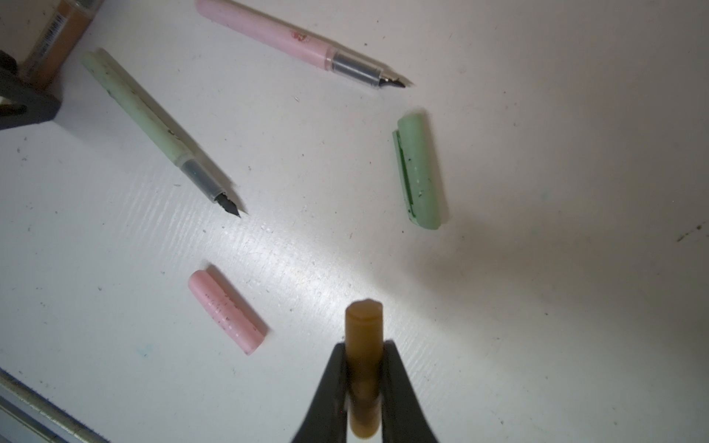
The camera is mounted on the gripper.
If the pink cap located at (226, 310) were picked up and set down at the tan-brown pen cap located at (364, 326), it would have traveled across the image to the right.
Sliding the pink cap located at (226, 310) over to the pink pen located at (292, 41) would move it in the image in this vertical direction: up.
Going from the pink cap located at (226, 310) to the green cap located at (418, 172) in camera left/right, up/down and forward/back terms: 11 centimeters right, 7 centimeters up and 2 centimeters back.
